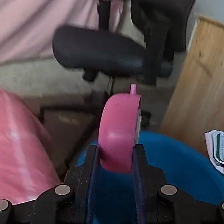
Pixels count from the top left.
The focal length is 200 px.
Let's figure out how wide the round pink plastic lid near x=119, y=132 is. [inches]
Approximately 0.9in
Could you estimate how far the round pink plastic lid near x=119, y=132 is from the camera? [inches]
Approximately 4.5in
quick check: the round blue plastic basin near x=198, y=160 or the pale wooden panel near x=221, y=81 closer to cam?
The round blue plastic basin
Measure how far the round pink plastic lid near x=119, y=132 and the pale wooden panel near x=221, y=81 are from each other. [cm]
Approximately 60.4cm
